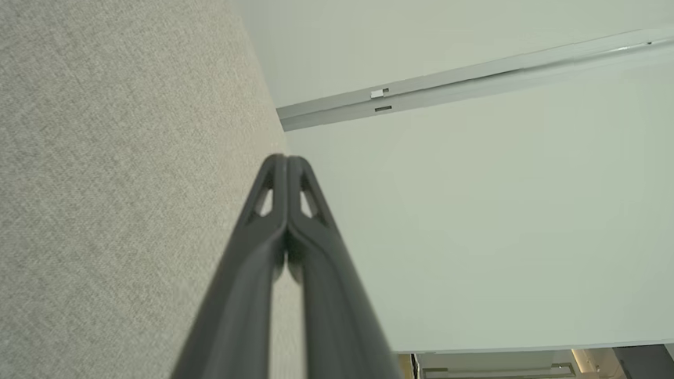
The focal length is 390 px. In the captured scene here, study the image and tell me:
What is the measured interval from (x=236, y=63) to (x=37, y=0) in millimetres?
210

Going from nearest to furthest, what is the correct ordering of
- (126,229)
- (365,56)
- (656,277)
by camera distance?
(126,229) → (365,56) → (656,277)

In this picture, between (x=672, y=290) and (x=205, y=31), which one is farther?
(x=672, y=290)

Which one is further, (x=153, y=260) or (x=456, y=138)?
(x=456, y=138)

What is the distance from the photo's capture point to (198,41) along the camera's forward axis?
0.27m

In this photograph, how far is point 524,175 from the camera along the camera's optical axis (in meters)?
0.90

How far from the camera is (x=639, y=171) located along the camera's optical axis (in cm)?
88.7

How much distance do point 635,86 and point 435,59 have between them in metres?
0.38

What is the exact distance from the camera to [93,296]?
0.16m

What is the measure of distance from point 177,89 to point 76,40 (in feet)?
0.26

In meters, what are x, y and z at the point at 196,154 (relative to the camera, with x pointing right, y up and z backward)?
(-0.093, 0.023, -0.245)

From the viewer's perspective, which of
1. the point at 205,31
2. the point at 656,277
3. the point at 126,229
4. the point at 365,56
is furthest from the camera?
the point at 656,277

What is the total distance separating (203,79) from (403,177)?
698 millimetres

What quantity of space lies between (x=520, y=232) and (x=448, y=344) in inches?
18.26

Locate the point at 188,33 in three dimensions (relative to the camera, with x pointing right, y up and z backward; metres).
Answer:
(-0.105, 0.112, -0.252)

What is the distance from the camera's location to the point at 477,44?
28.00 inches

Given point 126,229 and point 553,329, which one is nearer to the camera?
point 126,229

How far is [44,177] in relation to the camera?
135 millimetres

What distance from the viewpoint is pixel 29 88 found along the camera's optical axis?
129 mm

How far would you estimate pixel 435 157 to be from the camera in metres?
0.88

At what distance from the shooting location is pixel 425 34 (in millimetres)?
700

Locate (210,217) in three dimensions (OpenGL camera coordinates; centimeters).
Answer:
(-8.5, -1.9, -25.5)

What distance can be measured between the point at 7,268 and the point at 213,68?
207mm
